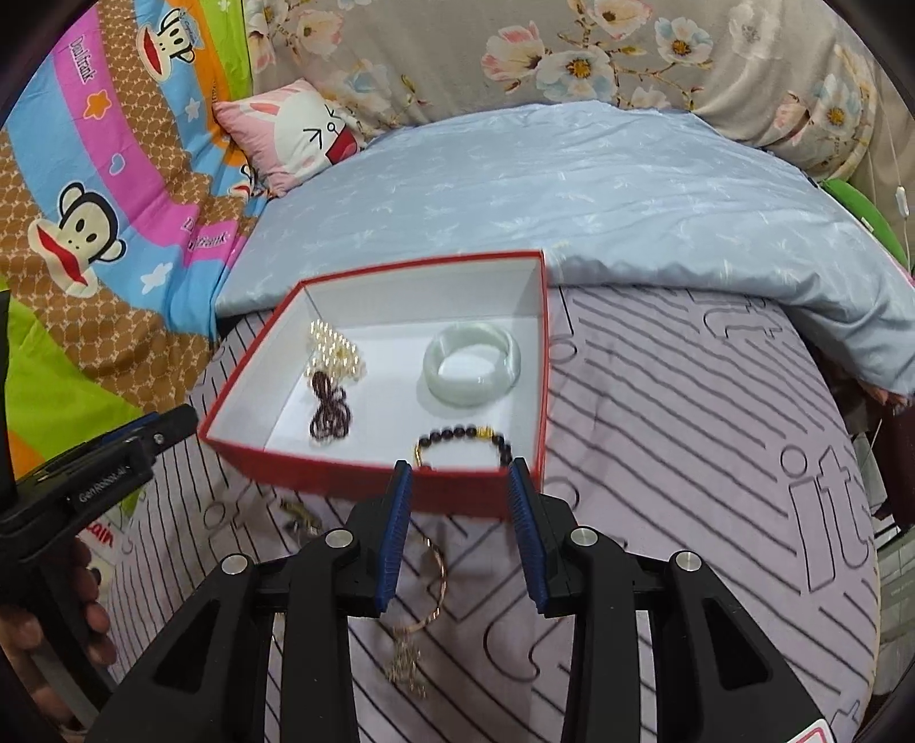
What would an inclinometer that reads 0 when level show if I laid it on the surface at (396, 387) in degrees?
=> 2
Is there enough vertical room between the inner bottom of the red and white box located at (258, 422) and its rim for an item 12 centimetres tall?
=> no
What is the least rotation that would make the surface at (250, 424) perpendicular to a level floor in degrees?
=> 1
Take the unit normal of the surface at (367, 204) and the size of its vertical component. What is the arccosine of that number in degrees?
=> 2
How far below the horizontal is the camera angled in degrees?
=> 47
